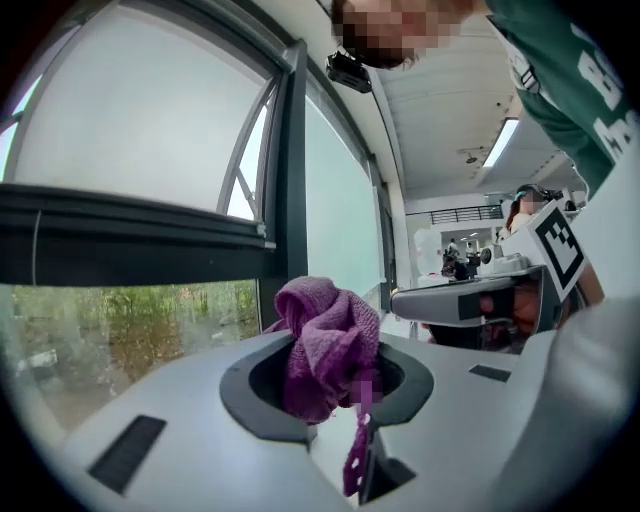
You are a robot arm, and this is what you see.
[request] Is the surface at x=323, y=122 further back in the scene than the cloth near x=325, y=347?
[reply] Yes.
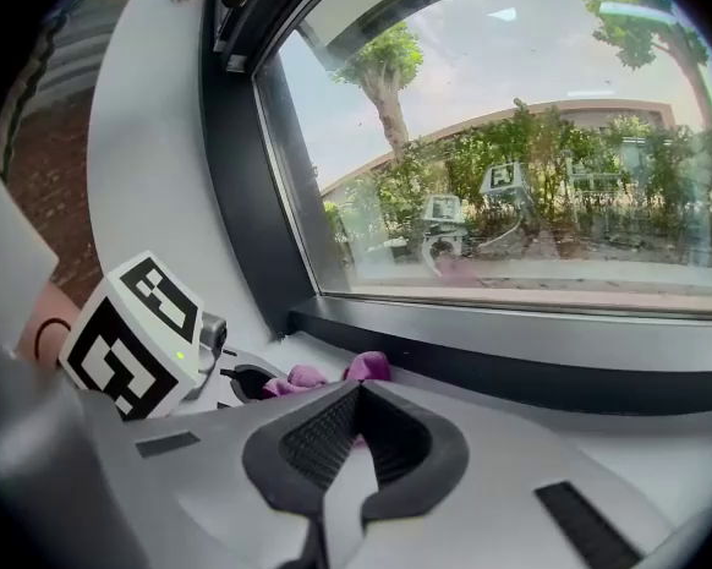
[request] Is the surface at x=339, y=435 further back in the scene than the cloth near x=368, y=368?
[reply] No.
